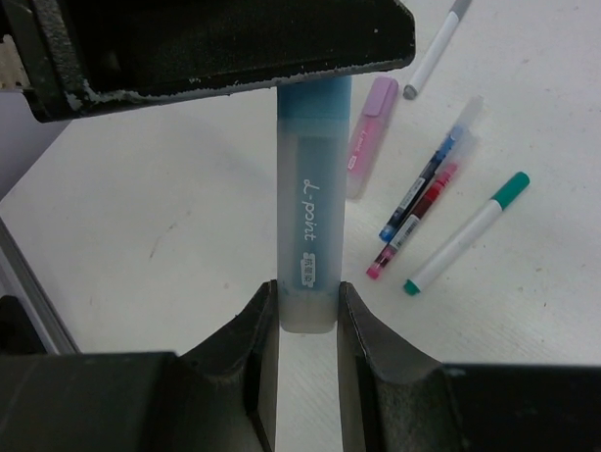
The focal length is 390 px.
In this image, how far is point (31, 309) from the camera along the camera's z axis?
16.16 inches

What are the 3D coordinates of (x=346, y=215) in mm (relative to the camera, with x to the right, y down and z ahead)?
(39, -9, 325)

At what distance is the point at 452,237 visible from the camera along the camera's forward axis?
0.936 ft

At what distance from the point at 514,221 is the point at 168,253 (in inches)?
12.00

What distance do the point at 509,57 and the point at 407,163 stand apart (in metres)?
0.128

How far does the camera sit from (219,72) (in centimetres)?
8.5

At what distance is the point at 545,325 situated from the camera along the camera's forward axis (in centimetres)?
24.5

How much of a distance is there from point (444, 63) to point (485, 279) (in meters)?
0.200

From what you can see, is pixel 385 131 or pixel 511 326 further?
pixel 385 131

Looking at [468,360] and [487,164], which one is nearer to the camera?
[468,360]

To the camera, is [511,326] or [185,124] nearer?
[511,326]

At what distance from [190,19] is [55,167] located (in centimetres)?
50.5

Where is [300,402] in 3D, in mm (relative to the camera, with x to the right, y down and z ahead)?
(0, 131, 284)

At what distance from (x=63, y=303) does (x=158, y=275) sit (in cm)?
12.2

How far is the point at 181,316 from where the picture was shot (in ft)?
1.143

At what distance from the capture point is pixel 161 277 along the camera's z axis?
14.63 inches

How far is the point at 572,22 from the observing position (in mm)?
315

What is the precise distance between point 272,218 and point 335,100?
0.772 feet

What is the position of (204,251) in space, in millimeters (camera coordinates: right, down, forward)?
(-90, 24, 365)

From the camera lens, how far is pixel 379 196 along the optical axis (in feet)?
1.052

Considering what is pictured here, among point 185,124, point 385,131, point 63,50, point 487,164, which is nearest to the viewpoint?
point 63,50

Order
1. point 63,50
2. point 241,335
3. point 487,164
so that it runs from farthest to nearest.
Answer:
point 487,164 → point 241,335 → point 63,50

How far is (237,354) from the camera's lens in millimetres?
80
